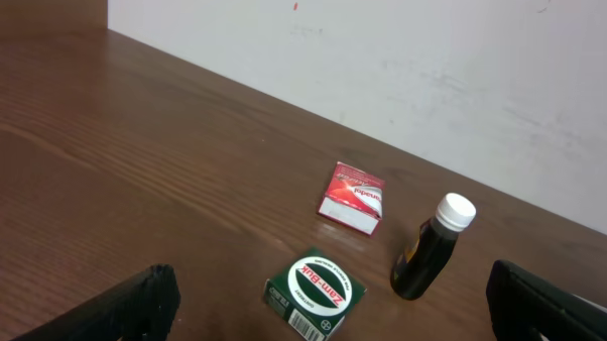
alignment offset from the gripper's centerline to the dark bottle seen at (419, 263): 8.7 centimetres right, 14.4 centimetres down.
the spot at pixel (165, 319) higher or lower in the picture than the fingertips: Lower.
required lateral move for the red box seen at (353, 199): Right.
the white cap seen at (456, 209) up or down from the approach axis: Down.
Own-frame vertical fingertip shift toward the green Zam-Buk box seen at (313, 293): Down.
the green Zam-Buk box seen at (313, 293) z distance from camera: 25.8 centimetres.
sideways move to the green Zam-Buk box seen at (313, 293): 1.0 centimetres left.
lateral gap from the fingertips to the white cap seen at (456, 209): 11.1 centimetres right.
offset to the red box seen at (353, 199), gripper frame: 3.1 centimetres right, 12.8 centimetres down, 24.6 centimetres forward.
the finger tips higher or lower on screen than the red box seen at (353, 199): Lower.
